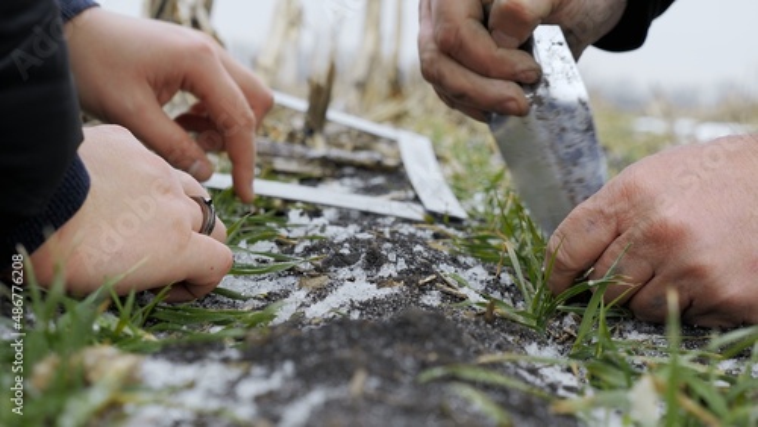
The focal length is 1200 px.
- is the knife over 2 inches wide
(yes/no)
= yes
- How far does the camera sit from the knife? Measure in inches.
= 34.3
